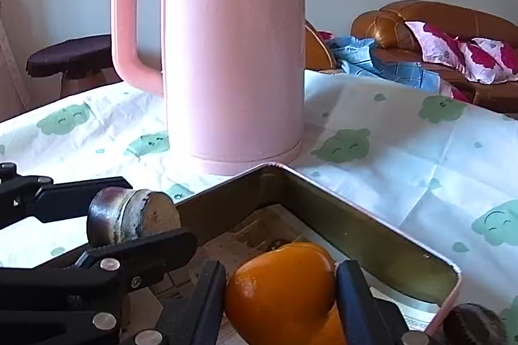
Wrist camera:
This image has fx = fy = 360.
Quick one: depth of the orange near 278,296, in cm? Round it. Around 11 centimetres
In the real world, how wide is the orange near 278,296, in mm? Around 37 millimetres
